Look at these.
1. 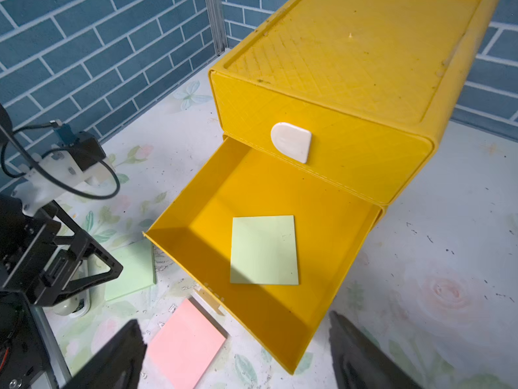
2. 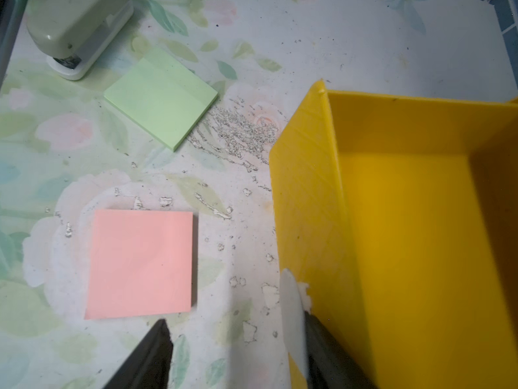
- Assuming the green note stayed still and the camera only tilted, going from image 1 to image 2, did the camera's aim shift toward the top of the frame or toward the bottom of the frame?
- Toward the bottom of the frame.
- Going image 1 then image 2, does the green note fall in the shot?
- No.
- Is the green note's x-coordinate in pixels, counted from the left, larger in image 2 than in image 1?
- No.
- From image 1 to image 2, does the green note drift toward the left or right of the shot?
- Left.
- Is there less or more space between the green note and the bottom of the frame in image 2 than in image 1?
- More.
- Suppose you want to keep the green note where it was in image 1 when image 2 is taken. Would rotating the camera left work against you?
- No.
